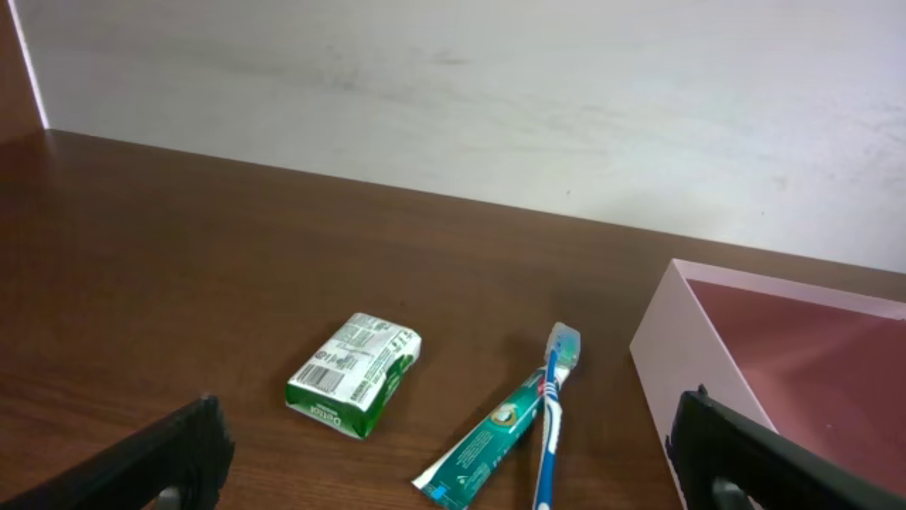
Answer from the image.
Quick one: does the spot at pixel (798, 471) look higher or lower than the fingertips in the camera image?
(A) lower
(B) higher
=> A
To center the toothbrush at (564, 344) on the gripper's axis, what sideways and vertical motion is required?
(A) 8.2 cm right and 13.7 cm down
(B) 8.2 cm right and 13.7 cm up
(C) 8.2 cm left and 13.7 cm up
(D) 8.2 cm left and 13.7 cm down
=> A
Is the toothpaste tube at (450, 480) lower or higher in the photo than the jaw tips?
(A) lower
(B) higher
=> A
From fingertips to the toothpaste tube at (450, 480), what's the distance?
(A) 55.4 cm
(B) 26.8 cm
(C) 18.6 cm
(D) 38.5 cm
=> C
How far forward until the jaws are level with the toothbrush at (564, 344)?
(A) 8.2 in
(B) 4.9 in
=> A
